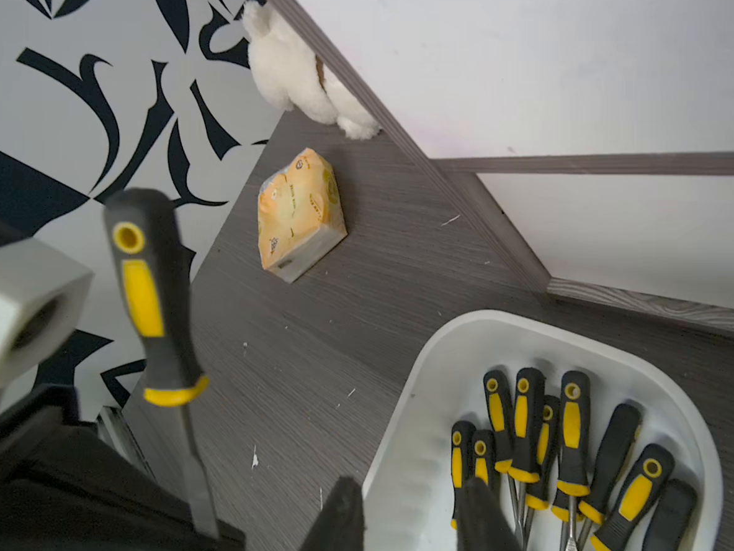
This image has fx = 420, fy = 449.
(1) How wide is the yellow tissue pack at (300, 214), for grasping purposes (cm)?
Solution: 11.4
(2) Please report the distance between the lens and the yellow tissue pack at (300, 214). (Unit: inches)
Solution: 18.3
